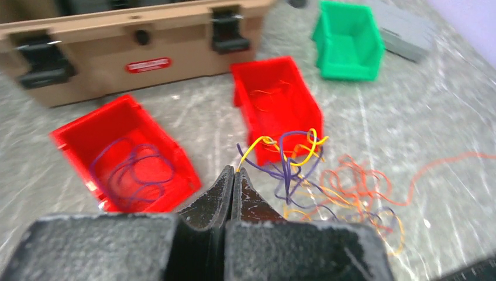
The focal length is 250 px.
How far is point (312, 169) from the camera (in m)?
0.45
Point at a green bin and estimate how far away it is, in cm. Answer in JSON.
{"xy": [347, 37], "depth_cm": 62.7}
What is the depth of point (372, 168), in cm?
46.2
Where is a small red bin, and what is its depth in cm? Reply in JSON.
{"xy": [128, 185], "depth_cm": 39.8}
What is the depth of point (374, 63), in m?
0.52
